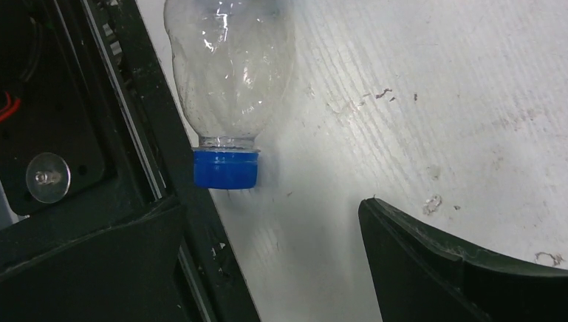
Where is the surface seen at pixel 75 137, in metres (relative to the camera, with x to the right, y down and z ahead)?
(-0.122, -0.014, 0.184)

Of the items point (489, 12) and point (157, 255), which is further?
point (489, 12)

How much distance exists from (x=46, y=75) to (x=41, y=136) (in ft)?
0.120

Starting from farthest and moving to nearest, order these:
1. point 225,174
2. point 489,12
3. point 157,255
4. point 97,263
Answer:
point 489,12
point 225,174
point 157,255
point 97,263

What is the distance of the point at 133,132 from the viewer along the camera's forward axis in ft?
0.634

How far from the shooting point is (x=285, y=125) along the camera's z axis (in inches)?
6.93

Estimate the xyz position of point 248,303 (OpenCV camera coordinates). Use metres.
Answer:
(-0.020, 0.081, 0.180)

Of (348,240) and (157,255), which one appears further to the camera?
(348,240)

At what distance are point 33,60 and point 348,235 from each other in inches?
8.04

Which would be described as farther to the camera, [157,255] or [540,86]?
[540,86]

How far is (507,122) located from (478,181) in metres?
0.032

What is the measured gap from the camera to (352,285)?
0.556ft

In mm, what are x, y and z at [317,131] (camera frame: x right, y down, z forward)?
(18, -16, 173)

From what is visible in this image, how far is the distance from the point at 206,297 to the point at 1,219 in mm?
143

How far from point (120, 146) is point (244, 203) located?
8.2 cm

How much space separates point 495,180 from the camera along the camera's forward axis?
0.161 metres

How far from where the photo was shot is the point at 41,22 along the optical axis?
185 millimetres

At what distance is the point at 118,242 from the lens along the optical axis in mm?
88

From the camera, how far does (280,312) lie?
174 millimetres

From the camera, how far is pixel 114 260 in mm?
83

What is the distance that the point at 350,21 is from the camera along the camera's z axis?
0.172m

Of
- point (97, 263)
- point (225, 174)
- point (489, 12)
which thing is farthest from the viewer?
point (489, 12)

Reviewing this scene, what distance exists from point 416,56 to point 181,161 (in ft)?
0.465
